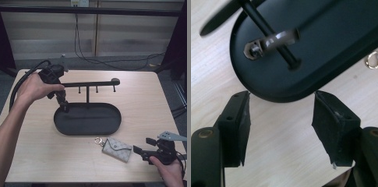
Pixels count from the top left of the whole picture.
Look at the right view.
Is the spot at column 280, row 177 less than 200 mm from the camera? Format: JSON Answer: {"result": false}
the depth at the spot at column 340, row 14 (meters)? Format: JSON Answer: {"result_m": 0.264}
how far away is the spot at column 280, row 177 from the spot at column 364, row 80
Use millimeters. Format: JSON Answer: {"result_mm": 227}
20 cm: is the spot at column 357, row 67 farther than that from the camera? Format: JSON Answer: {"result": true}
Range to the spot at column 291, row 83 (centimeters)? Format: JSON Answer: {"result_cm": 27.6}
